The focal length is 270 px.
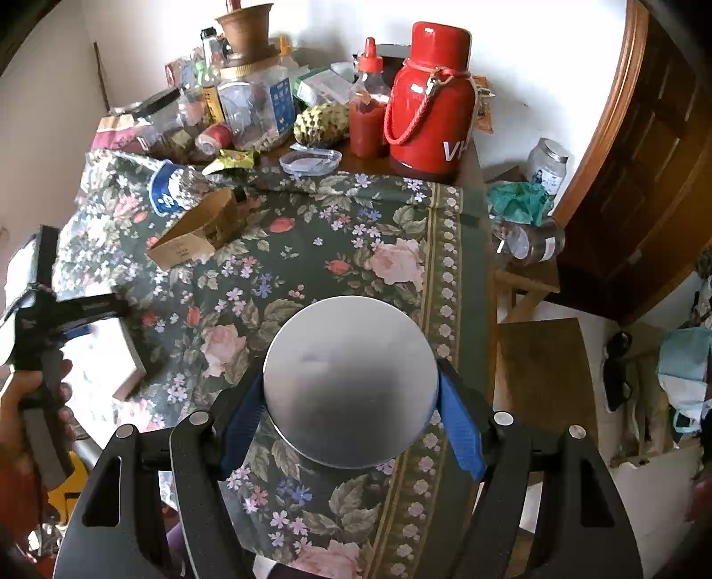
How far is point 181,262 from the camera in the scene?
0.893 ft

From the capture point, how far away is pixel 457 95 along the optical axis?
210mm

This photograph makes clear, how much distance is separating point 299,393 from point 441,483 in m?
0.147

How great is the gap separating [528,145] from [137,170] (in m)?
0.852

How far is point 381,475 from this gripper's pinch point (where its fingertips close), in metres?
0.100

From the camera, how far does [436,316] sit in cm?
22.5

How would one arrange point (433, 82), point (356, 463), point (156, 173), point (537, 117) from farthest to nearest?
point (537, 117) > point (156, 173) > point (433, 82) > point (356, 463)

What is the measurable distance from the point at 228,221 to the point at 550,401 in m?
0.626

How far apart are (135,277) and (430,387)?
349 millimetres

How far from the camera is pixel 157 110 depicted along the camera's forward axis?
0.275m

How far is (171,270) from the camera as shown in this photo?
26.8 cm

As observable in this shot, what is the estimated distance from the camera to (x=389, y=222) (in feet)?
0.928

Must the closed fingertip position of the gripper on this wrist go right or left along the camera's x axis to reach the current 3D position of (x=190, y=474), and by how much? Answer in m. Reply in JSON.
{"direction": "left", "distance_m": 0.039}

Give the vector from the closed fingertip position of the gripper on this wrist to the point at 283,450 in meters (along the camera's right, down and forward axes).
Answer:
(-0.048, 0.078, 0.047)

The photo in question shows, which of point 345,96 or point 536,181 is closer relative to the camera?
point 345,96

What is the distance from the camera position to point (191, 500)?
40 millimetres

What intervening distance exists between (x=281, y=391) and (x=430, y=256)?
20.8 cm

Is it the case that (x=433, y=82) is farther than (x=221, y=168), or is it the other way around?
(x=221, y=168)

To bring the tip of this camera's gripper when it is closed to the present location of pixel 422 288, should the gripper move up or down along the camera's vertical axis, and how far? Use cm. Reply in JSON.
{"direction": "up", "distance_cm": 4.2}

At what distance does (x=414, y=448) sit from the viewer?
17.2cm

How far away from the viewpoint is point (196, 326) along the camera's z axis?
231 mm

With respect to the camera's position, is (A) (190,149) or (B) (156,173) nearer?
(B) (156,173)

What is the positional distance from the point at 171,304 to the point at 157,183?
16.4cm

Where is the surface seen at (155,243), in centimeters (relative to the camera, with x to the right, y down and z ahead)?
(-20.5, -5.4, 23.8)

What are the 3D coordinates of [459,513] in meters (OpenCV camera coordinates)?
(0.082, 0.160, 0.141)

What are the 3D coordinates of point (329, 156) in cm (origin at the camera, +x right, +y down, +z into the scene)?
(-2.3, -18.2, 33.1)

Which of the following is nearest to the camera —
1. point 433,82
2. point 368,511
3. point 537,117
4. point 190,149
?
point 368,511
